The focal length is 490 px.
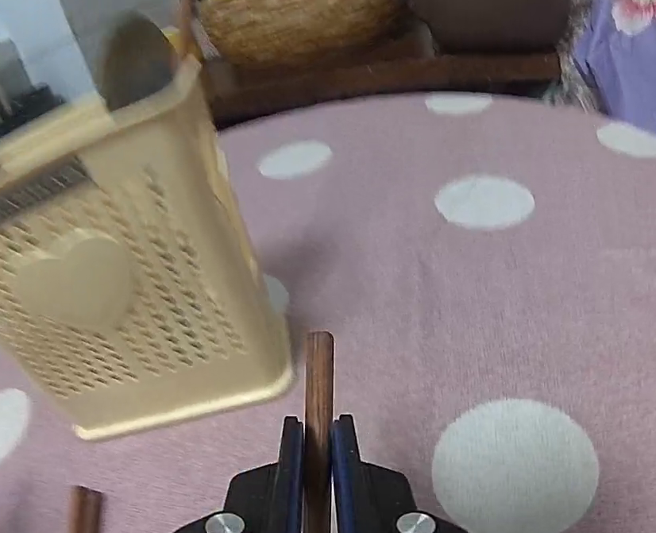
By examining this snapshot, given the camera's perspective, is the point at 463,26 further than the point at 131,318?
Yes

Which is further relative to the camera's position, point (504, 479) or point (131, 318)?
point (131, 318)

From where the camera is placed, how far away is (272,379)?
238 millimetres

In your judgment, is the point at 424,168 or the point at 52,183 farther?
the point at 424,168

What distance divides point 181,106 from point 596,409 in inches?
8.20

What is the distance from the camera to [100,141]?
148mm

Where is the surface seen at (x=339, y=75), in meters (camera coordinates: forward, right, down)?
(0.673, 0.018, -0.277)

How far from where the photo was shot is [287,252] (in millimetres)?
340

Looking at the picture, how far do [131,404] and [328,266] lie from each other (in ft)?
0.492

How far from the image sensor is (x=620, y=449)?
17.0cm

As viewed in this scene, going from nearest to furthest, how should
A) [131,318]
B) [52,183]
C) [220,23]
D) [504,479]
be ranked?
1. [52,183]
2. [504,479]
3. [131,318]
4. [220,23]

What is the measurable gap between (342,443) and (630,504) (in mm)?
137

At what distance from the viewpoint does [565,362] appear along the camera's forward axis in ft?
0.699

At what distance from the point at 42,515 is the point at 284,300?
0.194 meters

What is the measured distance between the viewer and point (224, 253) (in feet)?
0.624

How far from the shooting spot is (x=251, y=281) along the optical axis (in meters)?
0.212

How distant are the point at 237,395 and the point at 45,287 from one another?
11.0 cm

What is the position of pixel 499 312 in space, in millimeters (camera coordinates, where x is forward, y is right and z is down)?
(249, 92, 23)

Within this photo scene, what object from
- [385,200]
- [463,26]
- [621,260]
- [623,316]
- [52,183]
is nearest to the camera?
[52,183]

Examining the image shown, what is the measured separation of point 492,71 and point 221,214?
0.568 metres

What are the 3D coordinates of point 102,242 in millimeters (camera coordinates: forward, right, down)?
(171, -85, -10)

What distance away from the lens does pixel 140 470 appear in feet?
0.722

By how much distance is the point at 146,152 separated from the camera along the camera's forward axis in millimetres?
155
